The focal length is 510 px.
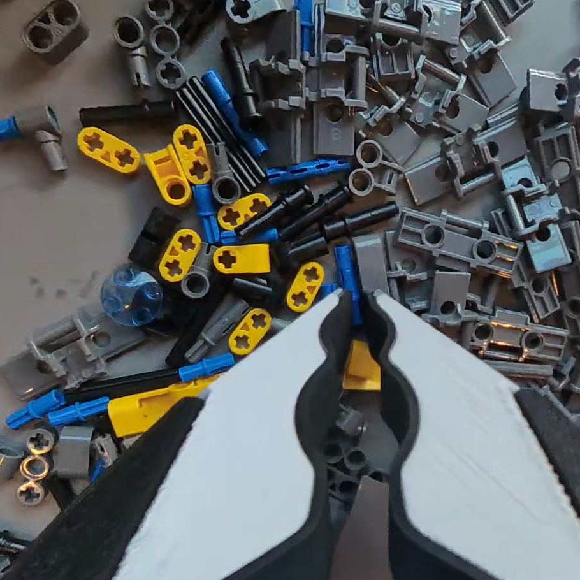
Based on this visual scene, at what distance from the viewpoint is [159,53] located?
0.482 ft

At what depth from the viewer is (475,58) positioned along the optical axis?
0.489 ft

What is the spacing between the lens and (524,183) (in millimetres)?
154

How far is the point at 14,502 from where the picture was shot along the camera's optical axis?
0.157 m

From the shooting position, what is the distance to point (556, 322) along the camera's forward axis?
0.158m

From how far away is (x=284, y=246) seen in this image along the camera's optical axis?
0.493 ft

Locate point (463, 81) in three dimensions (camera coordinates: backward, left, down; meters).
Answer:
(-0.148, -0.051, -0.058)

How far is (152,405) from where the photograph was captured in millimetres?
153

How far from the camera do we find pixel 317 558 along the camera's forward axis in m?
0.068

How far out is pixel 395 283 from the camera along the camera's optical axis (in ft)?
0.498
